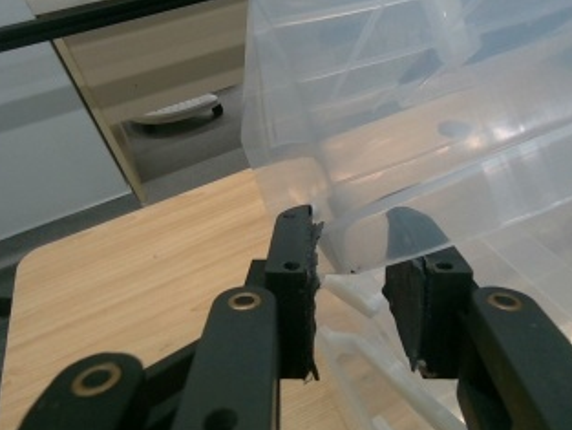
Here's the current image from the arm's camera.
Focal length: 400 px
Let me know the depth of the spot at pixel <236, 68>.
1421 mm.

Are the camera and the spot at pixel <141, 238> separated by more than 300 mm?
Yes.

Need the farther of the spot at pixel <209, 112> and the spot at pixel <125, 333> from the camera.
The spot at pixel <209, 112>.

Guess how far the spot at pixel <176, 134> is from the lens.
1903 mm.

